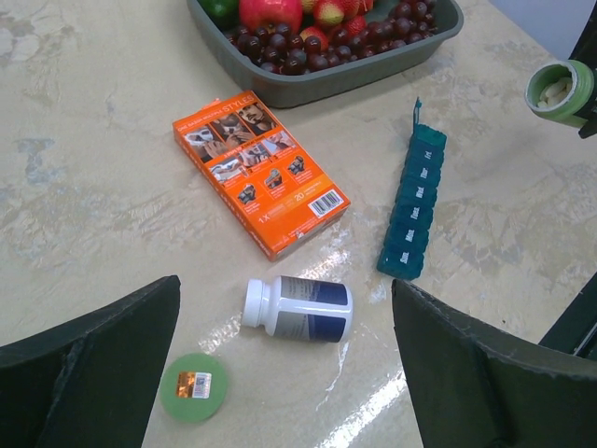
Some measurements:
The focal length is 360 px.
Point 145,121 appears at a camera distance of 15 inches.
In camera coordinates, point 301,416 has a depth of 12 inches.
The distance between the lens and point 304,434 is 12 inches.
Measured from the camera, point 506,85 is 22 inches away.
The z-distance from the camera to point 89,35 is 17 inches.
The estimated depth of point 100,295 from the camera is 12 inches.
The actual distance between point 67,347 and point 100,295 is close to 10 inches.
